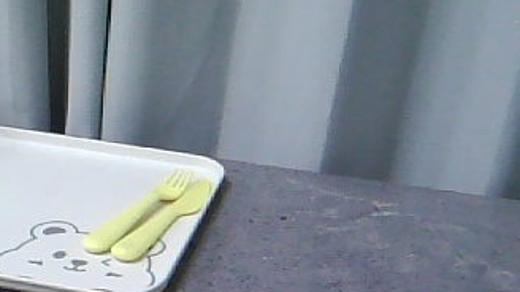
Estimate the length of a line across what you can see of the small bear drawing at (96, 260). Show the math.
True size: about 10.3 cm
Opposite edges: (19, 244), (152, 273)
Apparent size = sqrt((152 - 19)^2 + (273 - 244)^2) = 136 px
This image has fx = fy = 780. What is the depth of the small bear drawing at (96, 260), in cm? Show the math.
Distance = focal length * true size / apparent size = 780 * 10.3 / 136 = 59.1 cm
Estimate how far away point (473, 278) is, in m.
0.583
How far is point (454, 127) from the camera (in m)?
0.741
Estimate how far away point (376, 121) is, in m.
0.754
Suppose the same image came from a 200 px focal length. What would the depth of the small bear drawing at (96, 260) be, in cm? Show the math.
Distance = focal length * true size / apparent size = 200 * 10.3 / 136 = 15.1 cm
